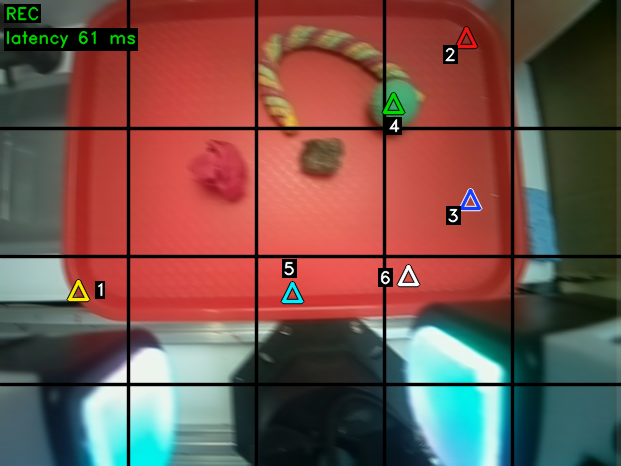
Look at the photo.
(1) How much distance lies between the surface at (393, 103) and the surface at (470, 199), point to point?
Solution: 115 mm
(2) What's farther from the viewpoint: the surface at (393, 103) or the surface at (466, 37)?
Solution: the surface at (466, 37)
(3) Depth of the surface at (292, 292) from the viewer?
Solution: 282 mm
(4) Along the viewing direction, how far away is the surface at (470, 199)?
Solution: 292 mm
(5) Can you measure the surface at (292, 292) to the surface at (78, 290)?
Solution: 184 mm
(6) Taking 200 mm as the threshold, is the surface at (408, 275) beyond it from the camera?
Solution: yes
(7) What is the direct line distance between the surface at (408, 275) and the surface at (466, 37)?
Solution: 247 mm
